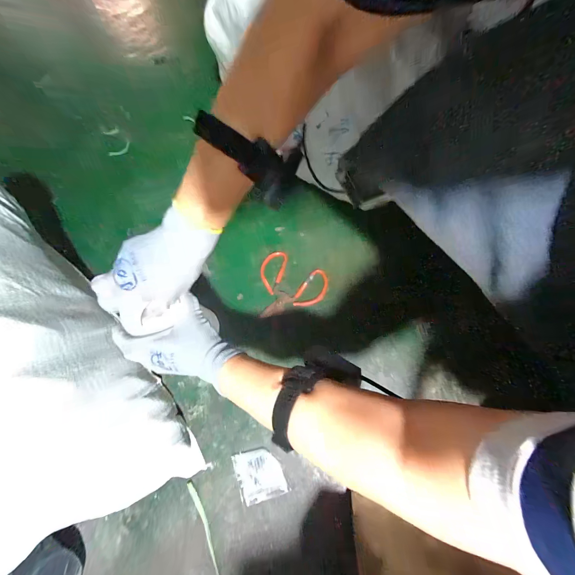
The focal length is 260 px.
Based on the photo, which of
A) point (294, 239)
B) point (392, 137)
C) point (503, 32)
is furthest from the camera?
point (294, 239)

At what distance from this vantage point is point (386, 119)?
22.1 cm

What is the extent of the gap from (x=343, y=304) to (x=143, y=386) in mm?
404

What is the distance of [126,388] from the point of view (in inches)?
16.23

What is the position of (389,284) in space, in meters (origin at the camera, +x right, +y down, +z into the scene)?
(0.214, -0.007, 0.545)

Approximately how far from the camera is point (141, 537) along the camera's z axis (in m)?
0.428

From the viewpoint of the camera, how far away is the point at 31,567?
14.49 inches

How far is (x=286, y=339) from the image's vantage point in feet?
1.766

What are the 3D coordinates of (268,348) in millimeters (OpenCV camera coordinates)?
(-39, 123, 525)

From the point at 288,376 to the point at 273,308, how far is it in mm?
269

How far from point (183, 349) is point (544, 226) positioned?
36.5cm

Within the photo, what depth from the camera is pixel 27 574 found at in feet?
1.187

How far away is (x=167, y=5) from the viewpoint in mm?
654

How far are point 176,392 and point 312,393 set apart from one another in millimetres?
367

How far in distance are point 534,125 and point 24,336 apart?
0.551 metres

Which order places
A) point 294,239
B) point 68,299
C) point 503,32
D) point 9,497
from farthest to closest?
point 294,239 → point 68,299 → point 9,497 → point 503,32

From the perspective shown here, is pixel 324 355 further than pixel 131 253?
Yes

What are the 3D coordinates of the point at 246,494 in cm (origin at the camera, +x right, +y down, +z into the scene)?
(-7.0, 35.0, 43.8)

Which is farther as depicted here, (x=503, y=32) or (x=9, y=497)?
(x=9, y=497)

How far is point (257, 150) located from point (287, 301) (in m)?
0.342

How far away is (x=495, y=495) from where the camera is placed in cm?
13.0

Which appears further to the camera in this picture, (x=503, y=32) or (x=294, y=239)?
(x=294, y=239)

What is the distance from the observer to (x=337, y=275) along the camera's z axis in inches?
22.02
